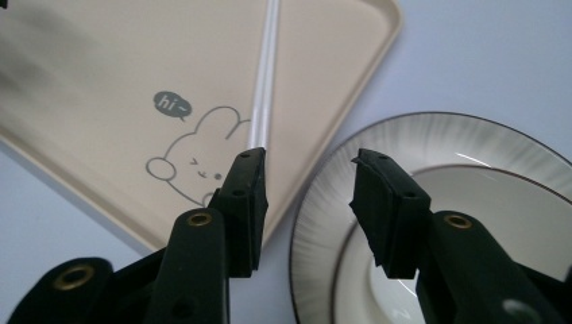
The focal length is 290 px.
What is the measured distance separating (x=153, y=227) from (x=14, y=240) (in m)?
0.085

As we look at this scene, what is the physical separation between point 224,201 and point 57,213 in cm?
17.2

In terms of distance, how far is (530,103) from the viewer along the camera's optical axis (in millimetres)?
224

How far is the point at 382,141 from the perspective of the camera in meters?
0.183

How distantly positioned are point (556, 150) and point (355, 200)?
7.85 inches

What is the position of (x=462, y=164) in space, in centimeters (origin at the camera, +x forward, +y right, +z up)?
(18.9, 11.5, -0.1)

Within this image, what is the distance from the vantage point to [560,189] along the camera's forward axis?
17.1cm

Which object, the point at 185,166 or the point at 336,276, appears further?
the point at 185,166

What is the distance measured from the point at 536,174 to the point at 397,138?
85 mm

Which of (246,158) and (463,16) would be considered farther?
(463,16)

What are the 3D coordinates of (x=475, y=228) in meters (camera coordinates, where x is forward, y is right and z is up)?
(0.066, 0.043, -0.015)

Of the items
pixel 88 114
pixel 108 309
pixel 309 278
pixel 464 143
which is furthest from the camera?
pixel 88 114

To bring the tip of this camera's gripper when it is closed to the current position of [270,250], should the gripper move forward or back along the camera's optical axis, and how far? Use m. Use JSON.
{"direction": "forward", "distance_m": 0.066}

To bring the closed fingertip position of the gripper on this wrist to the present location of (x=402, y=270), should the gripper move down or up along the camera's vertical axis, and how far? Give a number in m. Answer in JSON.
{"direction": "down", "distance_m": 0.023}

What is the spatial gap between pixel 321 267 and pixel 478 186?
0.370ft

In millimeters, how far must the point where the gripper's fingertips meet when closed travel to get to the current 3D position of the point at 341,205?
73

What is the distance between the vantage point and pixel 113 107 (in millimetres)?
215

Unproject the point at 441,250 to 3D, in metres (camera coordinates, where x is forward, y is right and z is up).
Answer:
(0.063, 0.034, -0.019)

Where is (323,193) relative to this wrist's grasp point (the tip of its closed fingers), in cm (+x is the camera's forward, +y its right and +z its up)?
(5.5, 1.3, -1.2)

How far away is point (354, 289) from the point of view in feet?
0.541

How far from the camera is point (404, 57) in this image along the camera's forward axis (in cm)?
23.8

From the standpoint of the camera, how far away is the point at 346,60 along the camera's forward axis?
0.767 feet

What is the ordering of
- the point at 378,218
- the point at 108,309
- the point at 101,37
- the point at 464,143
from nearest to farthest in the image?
the point at 108,309, the point at 378,218, the point at 464,143, the point at 101,37

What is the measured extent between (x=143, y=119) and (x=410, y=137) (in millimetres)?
184

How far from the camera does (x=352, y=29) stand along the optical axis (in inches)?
9.71

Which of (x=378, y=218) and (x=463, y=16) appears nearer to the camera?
(x=378, y=218)

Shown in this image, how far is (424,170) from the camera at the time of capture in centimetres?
18.9
